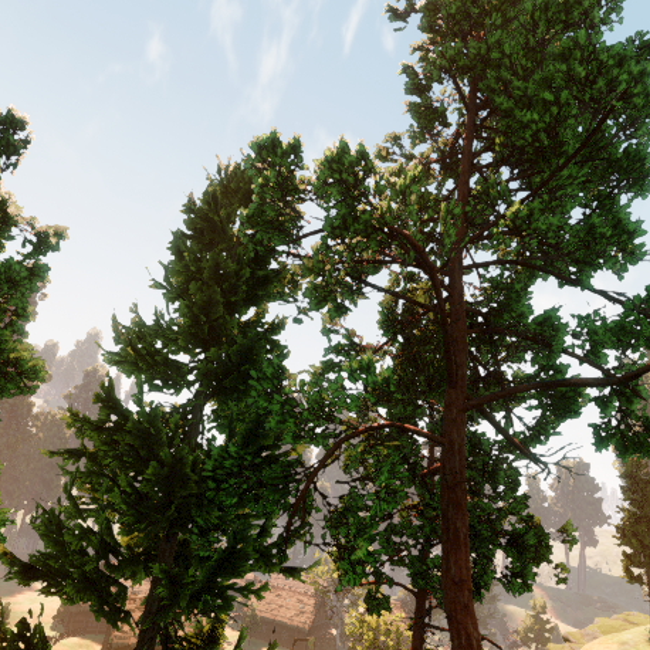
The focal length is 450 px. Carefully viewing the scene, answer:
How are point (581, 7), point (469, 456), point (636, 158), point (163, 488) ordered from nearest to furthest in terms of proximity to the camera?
point (163, 488)
point (581, 7)
point (636, 158)
point (469, 456)

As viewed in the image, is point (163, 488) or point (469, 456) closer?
point (163, 488)

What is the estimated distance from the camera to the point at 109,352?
15909 mm

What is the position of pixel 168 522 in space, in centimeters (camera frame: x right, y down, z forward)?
(-527, 665, 1432)

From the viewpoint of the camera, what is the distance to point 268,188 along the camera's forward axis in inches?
589

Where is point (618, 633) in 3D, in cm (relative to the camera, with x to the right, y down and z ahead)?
(2614, 2773, 3956)

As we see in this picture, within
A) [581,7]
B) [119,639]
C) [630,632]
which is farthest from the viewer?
[119,639]

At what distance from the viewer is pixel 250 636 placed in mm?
67050

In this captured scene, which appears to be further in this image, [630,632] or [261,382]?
[630,632]

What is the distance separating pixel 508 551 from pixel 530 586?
1.60 metres

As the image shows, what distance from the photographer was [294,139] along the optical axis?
13.5 metres

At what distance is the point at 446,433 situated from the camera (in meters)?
13.6

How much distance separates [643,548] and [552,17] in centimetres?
4489

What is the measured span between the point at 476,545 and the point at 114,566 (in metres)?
13.1

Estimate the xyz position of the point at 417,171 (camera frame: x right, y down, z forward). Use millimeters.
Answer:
(2615, -4328, 13740)

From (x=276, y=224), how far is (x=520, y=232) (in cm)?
806

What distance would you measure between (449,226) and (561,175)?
12.6 ft

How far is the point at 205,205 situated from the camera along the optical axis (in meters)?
19.0

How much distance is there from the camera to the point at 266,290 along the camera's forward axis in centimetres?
1863

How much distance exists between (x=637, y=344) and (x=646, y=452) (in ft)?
14.4

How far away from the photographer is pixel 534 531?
19140 mm

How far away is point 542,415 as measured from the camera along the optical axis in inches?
748
